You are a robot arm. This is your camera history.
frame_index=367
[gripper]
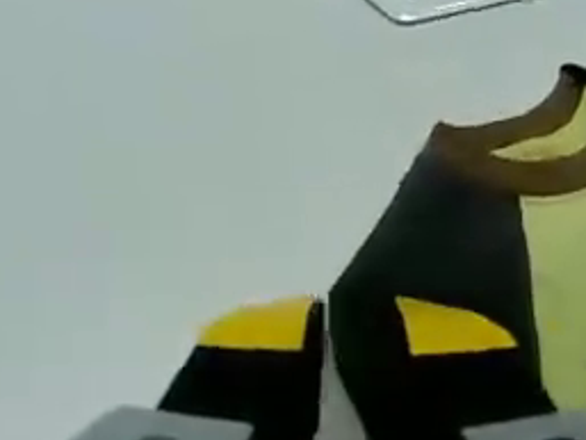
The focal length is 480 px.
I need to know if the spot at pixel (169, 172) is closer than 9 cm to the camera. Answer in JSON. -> {"estimate": false}
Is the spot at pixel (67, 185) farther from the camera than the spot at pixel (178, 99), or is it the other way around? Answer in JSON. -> {"estimate": "spot at pixel (178, 99)"}
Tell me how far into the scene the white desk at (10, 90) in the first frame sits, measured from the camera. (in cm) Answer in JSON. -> {"estimate_cm": 20.0}
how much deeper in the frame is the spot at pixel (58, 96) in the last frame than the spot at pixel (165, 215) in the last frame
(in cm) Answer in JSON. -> {"estimate_cm": 2.6}
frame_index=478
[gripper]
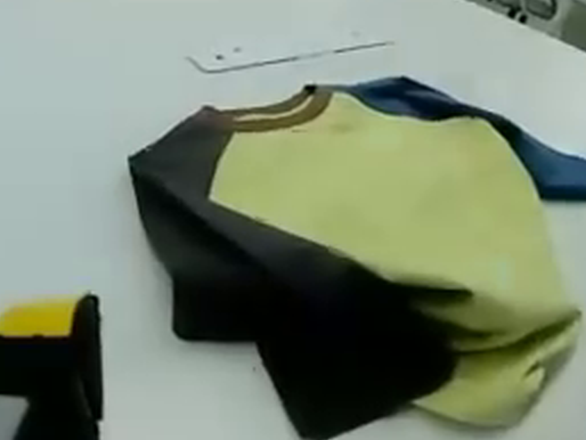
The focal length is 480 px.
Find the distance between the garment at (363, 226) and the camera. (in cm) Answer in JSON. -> {"estimate_cm": 31.9}
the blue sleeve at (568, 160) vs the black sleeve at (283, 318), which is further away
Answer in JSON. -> {"estimate": "blue sleeve"}
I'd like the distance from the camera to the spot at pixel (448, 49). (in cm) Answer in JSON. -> {"estimate_cm": 65.4}
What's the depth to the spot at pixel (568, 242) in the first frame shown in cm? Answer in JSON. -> {"estimate_cm": 17.0}
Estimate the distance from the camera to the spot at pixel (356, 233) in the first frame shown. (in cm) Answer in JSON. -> {"estimate_cm": 17.9}
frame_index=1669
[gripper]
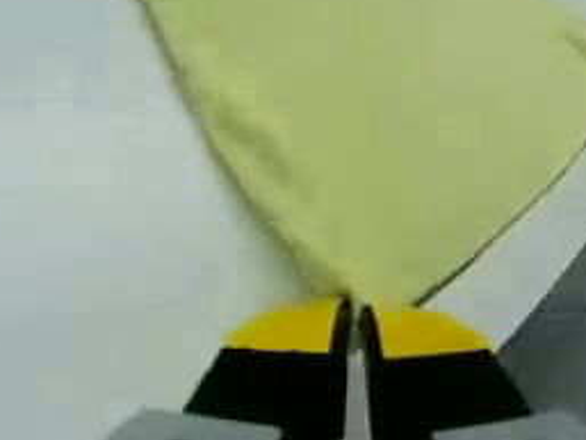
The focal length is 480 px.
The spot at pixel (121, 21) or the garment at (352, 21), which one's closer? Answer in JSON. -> {"estimate": "spot at pixel (121, 21)"}
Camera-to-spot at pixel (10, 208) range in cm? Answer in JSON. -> {"estimate_cm": 11.3}
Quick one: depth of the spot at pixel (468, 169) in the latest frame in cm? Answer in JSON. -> {"estimate_cm": 19.2}
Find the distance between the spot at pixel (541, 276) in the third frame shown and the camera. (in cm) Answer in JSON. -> {"estimate_cm": 19.0}
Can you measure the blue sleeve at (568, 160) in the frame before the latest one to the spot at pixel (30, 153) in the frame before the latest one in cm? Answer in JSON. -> {"estimate_cm": 49.5}
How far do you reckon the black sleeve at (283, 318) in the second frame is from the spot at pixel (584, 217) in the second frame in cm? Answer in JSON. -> {"estimate_cm": 29.0}
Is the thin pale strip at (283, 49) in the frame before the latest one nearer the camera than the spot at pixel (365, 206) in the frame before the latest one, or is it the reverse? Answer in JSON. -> {"estimate": "spot at pixel (365, 206) in the frame before the latest one"}
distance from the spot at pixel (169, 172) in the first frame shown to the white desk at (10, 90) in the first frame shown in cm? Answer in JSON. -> {"estimate_cm": 10.0}
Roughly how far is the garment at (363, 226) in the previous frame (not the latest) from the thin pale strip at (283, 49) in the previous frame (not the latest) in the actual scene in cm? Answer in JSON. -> {"estimate_cm": 33.7}
